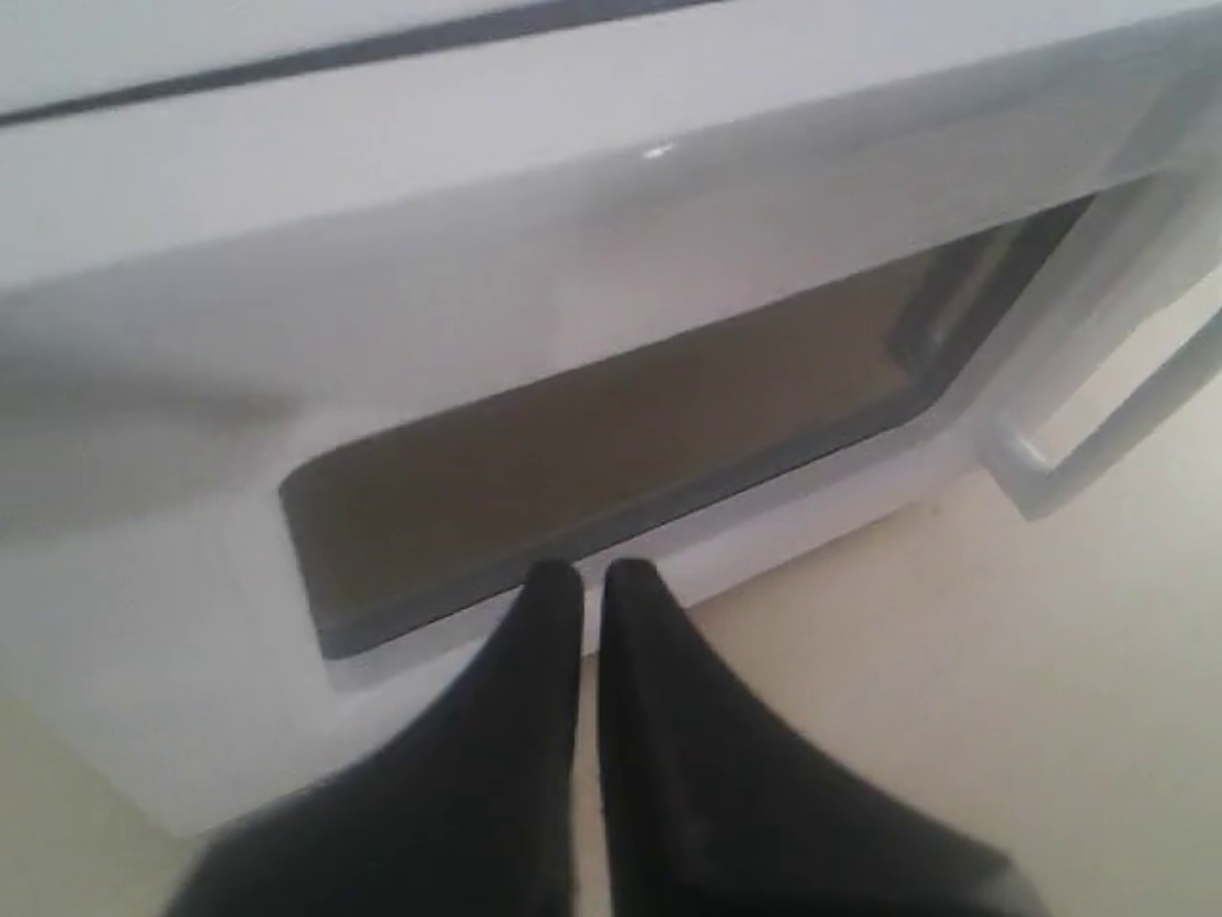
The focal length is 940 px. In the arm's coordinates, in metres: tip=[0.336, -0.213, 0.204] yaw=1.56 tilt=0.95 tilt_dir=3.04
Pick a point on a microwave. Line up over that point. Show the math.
Microwave: pixel (447, 297)
Where the gripper would land: (524, 897)
Gap right in the image ≈ -0.027 m
Gap up in the image ≈ 0.055 m
Image right, in the arm's axes = (cos(yaw), sin(yaw)) = (cos(1.56), sin(1.56)) = (0.011, 1.000)
Image up, in the arm's axes = (-sin(yaw), cos(yaw)) = (-1.000, 0.011)
Move = gap right · image right + gap up · image up = -0.027 · (0.011, 1.000) + 0.055 · (-1.000, 0.011) = (-0.055, -0.026) m
Target = tip + move = (0.336, -0.213) + (-0.055, -0.026) = (0.281, -0.239) m
Distance to move = √((-0.055)² + (-0.026)²) = 0.061 m
Lined up to begin with (within 0.02 m)? 0.061 ≥ 0.02, so no
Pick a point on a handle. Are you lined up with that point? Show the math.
Handle: pixel (1037, 486)
Where the gripper would land: (524, 897)
Gap right in the image ≈ 0.182 m
Gap up in the image ≈ 0.134 m
Image right, in the arm's axes = (cos(yaw), sin(yaw)) = (cos(1.56), sin(1.56)) = (0.011, 1.000)
Image up, in the arm's axes = (-sin(yaw), cos(yaw)) = (-1.000, 0.011)
Move = gap right · image right + gap up · image up = 0.182 · (0.011, 1.000) + 0.134 · (-1.000, 0.011) = (-0.132, 0.183) m
Target = tip + move = (0.336, -0.213) + (-0.132, 0.183) = (0.204, -0.030) m
Distance to move = √((-0.132)² + 0.183²) = 0.226 m
Lined up (within 0.02 m)? 0.226 ≥ 0.02, so no
